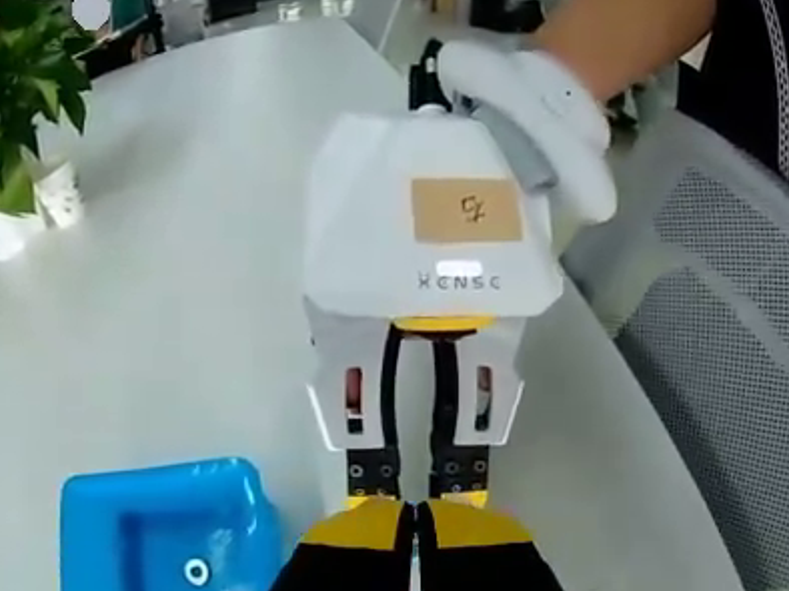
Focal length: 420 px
Operator: How long is the tan sticker, in mm? Just the number.
Robot: 25
Operator: distance camera the tan sticker
[mm] Just the number.
Robot: 96
